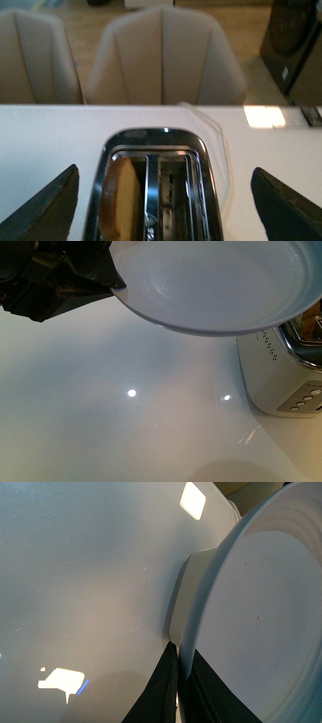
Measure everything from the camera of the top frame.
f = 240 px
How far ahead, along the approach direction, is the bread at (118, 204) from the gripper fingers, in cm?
Something like 9.7 centimeters.
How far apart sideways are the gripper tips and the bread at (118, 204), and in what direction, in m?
Close to 0.036 meters to the left.
